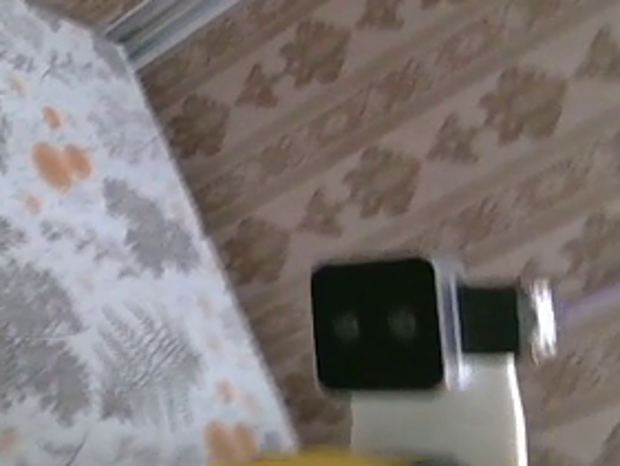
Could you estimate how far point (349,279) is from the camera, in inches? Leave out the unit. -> 10
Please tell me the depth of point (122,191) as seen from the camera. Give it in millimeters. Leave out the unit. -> 684
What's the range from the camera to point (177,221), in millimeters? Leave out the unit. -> 750
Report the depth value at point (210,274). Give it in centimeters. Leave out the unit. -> 76
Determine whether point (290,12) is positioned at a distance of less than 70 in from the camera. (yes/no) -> Yes
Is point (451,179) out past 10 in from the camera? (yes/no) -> Yes
